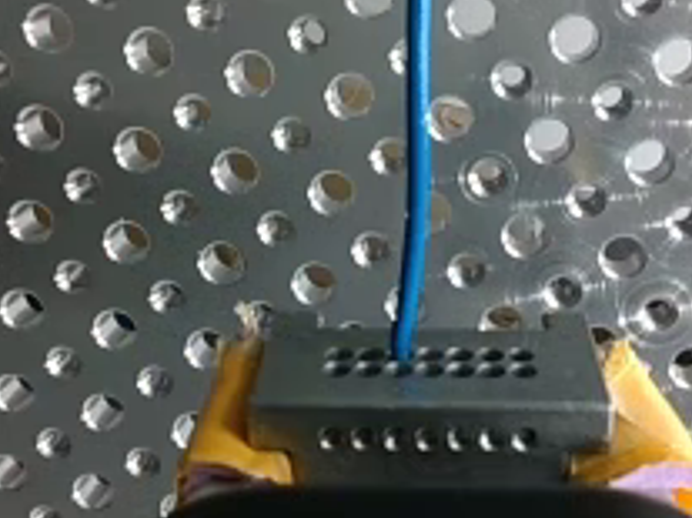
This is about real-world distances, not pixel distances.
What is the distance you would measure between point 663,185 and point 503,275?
3.7 cm

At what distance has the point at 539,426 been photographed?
116mm

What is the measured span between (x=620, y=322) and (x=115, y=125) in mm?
110

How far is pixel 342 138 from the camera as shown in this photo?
7.86 inches

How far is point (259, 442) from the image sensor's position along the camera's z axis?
0.121m

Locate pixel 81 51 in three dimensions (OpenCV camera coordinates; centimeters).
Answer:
(-5.2, -4.1, 20.1)

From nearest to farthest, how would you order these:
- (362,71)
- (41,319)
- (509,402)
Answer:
(509,402)
(362,71)
(41,319)

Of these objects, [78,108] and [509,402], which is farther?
[78,108]

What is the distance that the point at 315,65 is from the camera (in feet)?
0.642

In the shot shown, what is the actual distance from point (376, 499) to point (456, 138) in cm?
12.4

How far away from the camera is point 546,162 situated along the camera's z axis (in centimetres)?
19.6

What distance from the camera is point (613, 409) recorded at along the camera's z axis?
0.122m

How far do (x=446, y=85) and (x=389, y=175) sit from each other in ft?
0.070

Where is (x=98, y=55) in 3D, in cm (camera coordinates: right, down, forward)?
(-4.8, -4.0, 20.1)

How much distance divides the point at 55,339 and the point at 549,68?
11.9 cm

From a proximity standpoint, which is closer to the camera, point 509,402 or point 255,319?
point 509,402

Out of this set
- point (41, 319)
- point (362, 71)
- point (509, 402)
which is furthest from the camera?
point (41, 319)

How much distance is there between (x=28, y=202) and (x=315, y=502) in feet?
0.488

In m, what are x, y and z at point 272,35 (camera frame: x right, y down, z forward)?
(-0.014, -0.043, 0.195)

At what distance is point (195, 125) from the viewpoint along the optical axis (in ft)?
0.666

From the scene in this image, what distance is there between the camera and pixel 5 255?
0.714 feet

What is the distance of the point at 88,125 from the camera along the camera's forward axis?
0.206 meters

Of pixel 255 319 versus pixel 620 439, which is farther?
pixel 255 319
